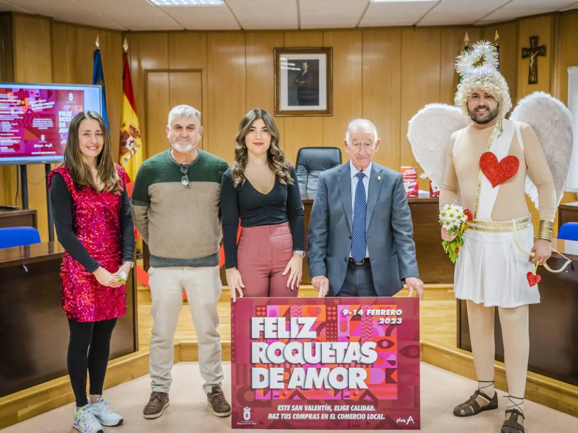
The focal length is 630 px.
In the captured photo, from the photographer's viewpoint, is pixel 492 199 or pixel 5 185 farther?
pixel 5 185

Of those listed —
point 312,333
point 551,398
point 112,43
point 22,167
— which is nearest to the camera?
point 312,333

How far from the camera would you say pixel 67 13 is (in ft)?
20.9

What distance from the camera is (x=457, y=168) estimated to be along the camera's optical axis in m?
2.99

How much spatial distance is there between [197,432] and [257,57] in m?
5.48

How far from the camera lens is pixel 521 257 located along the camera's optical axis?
2.84 m

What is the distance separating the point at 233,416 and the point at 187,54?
5.65 m

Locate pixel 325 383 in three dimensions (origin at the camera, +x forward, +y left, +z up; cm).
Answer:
(277, -16, -74)

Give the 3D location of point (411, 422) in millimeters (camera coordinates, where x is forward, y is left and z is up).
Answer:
(2763, -538, -909)

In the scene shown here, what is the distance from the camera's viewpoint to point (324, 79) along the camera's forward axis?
7.58 m

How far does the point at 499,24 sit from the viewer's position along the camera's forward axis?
23.7 feet

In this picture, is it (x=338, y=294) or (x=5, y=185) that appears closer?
(x=338, y=294)

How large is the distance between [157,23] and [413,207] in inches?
145

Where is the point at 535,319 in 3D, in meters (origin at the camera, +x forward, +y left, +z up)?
(3.42, -1.35, -0.56)

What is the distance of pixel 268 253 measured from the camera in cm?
282

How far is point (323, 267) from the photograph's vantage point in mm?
2847

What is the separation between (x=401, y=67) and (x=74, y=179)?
5.58 metres

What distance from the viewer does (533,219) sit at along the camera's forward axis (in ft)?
22.8

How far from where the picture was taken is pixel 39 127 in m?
5.75

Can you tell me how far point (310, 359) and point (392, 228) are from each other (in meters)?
0.69

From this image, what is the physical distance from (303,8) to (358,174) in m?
3.92

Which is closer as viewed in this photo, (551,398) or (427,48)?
(551,398)

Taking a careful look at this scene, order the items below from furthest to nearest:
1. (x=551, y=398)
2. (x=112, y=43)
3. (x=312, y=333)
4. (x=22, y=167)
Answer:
(x=112, y=43) > (x=22, y=167) > (x=551, y=398) > (x=312, y=333)
